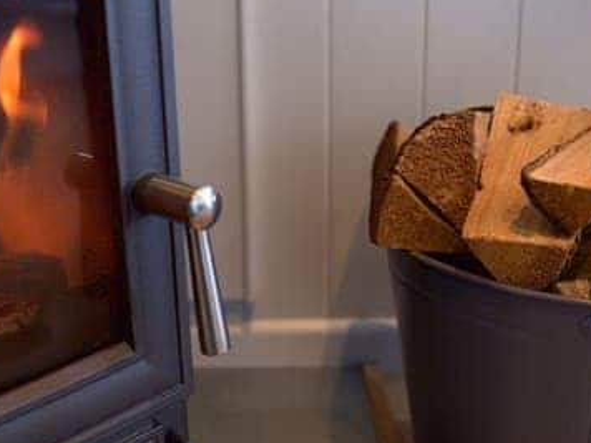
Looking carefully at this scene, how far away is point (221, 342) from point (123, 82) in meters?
0.23

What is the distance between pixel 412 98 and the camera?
1236 millimetres

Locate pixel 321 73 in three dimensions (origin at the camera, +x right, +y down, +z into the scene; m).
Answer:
(0.04, -0.22, 1.22)

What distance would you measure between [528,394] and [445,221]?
191 mm

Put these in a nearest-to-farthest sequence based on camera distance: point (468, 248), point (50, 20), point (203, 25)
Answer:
1. point (50, 20)
2. point (468, 248)
3. point (203, 25)

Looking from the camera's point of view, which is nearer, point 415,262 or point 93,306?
point 93,306

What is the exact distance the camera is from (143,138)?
70 centimetres

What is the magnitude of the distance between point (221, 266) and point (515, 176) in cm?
57

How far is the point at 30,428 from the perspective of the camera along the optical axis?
2.19ft

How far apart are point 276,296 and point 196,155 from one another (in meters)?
0.27

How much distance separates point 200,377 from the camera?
1.33 m

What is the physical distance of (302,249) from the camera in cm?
131

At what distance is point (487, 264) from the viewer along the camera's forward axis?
812mm

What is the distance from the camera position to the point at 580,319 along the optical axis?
0.78 m

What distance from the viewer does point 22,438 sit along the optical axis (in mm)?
664

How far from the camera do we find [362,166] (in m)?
1.27

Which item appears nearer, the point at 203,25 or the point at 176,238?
the point at 176,238

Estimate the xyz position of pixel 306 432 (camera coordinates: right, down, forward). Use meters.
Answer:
(0.01, 0.30, 1.18)

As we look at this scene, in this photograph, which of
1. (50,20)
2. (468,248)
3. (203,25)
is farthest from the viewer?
(203,25)

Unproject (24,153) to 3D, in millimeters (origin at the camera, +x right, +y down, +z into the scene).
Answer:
(-226, -57, 677)

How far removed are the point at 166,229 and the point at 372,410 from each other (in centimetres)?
60

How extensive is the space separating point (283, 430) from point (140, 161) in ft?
1.99

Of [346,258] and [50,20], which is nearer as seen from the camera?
[50,20]
